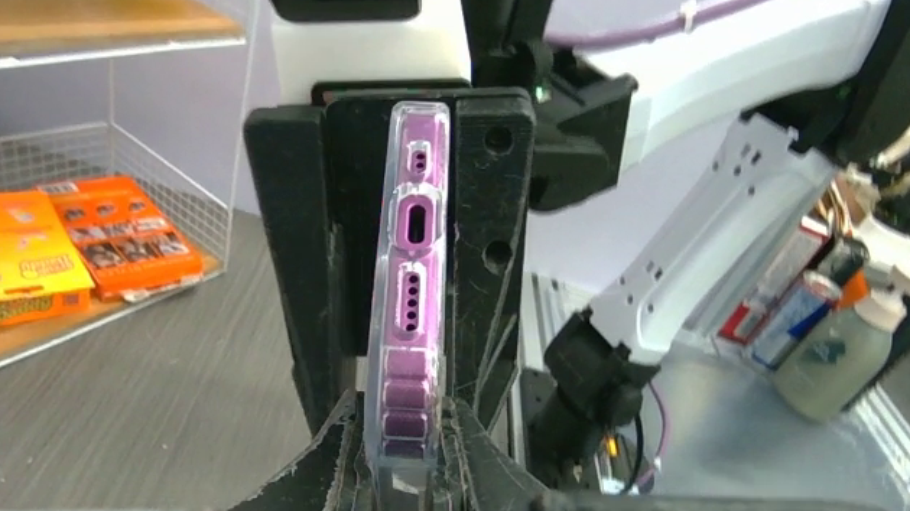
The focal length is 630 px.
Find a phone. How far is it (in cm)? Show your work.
Pixel: (403, 393)
Opposite edges: (369, 349), (442, 352)
Apparent size = sqrt((442 - 369)^2 + (352 - 349)^2) = 73 px
True size: about 1.2 cm
Depth = focal length * true size / apparent size = 630 * 1.2 / 73 = 10.4 cm
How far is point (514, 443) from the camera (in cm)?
60.8
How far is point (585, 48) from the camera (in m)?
0.319
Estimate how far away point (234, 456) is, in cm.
50.2
